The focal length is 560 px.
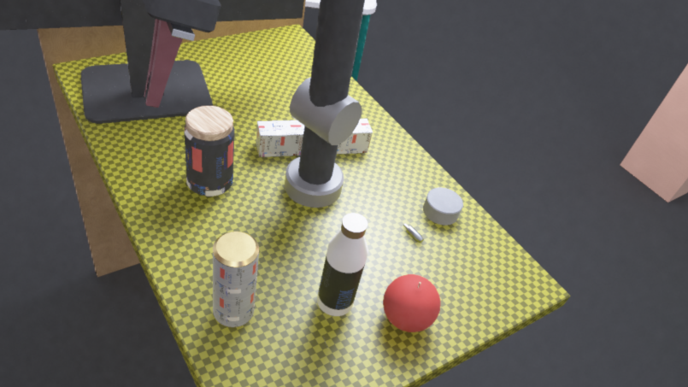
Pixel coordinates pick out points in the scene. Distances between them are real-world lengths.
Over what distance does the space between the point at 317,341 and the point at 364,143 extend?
394 millimetres

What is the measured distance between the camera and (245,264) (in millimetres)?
637

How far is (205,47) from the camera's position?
3.872 feet

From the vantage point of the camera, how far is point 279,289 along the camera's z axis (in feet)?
2.55

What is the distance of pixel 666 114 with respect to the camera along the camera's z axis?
204.1 centimetres

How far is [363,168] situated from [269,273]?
11.16 inches

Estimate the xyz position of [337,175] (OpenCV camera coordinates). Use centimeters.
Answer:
(-1.1, -2.9, 90.9)

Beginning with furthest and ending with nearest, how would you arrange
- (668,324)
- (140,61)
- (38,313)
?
1. (668,324)
2. (38,313)
3. (140,61)

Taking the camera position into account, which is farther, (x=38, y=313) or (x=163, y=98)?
(x=38, y=313)

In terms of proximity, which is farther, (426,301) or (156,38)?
(426,301)

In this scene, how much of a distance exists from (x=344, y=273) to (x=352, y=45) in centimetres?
29.0

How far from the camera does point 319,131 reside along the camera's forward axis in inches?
31.43

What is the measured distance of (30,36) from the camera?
7.386ft

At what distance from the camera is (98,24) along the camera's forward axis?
919 millimetres

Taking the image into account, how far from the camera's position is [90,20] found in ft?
2.99

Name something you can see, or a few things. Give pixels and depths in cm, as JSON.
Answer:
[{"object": "cylinder", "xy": [443, 206], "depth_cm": 90.7}, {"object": "monitor", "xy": [115, 8], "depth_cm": 91.1}, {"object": "can", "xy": [234, 278], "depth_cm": 64.7}, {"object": "jar", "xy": [209, 150], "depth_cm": 80.9}]

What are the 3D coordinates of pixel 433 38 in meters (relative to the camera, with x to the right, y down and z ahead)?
(0.437, -0.759, 2.767)

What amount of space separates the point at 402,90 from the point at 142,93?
1.53m
